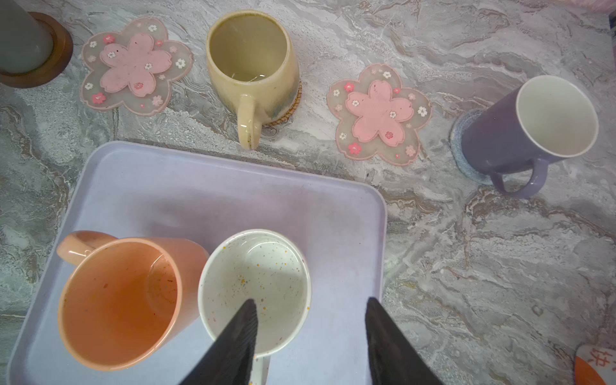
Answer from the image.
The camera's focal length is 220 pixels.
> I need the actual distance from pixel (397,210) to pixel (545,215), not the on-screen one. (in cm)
21.0
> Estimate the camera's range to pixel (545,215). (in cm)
29.8
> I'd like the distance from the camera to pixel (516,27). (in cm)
36.5
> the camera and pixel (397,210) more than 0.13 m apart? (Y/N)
Y
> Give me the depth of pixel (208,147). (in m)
0.295
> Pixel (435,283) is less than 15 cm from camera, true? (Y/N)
N
